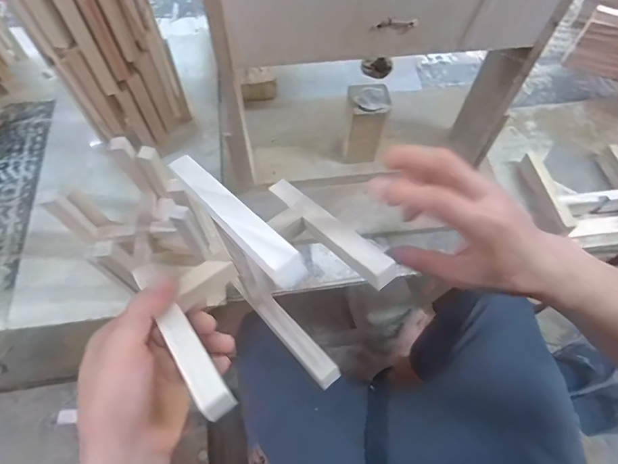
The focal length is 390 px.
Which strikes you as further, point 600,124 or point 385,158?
point 600,124

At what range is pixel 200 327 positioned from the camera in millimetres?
303

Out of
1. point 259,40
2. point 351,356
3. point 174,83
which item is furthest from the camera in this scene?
point 351,356

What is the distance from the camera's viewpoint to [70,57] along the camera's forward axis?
1.583 ft

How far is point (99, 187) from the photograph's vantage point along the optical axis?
649 mm

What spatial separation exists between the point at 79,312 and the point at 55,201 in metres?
0.18

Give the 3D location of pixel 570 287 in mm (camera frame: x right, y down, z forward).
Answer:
(208, 44, 311)

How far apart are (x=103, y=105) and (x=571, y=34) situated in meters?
0.95

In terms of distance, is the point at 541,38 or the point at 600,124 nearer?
the point at 541,38

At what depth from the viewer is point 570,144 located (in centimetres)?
72.5

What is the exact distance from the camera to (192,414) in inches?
27.48

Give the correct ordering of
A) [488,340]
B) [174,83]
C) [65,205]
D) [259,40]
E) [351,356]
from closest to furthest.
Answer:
[259,40] < [65,205] < [488,340] < [174,83] < [351,356]

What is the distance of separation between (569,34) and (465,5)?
0.65 metres

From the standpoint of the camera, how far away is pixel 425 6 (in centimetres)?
40.0

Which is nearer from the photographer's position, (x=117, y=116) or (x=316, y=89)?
(x=117, y=116)

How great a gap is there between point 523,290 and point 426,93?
0.58 meters

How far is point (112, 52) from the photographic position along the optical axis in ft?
1.62

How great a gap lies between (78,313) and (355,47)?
50.5 cm

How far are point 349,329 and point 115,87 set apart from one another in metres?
0.91

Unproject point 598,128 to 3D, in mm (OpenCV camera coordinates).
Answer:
(541, -193, 730)

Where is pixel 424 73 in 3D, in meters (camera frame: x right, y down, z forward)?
(0.239, -0.327, 0.806)

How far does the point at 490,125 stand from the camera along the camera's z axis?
578mm

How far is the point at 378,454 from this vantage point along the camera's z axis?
1.628ft
